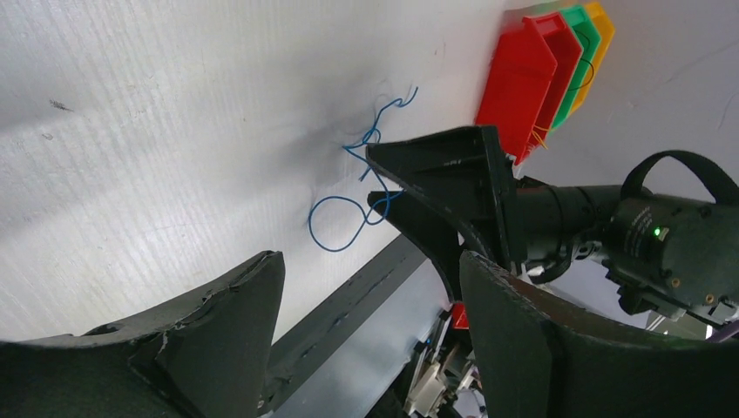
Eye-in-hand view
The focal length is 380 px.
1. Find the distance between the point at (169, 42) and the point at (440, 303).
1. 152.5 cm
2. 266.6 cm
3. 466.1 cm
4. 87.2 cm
4. 87.2 cm
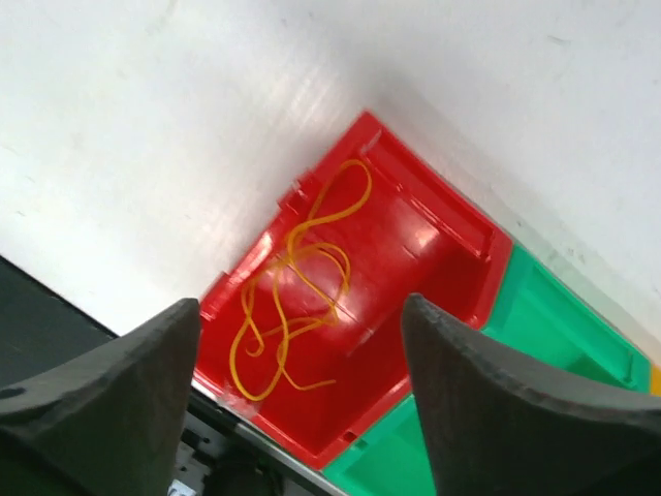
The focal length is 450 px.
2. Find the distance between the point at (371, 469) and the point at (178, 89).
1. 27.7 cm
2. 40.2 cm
1. 27.7 cm
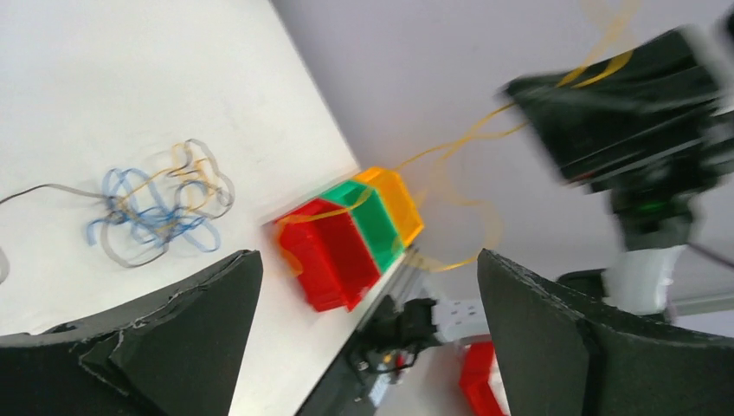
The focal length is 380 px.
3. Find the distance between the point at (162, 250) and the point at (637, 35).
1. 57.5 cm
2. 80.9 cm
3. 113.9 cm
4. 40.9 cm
2. 80.9 cm
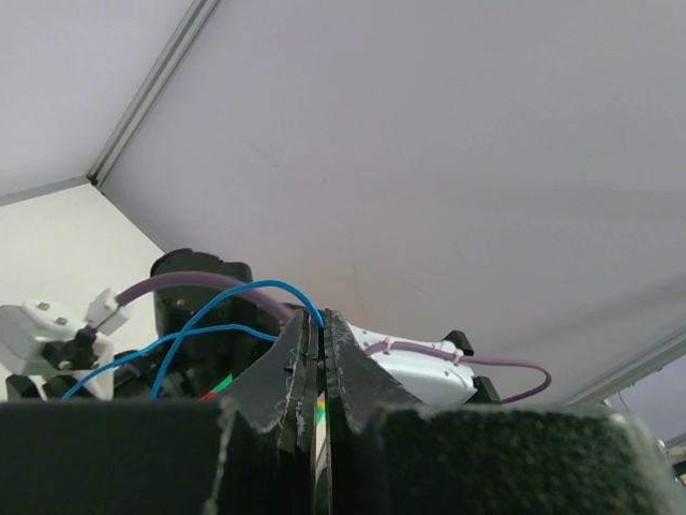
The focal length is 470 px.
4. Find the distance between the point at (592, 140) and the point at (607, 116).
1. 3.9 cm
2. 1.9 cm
1. 3.9 cm
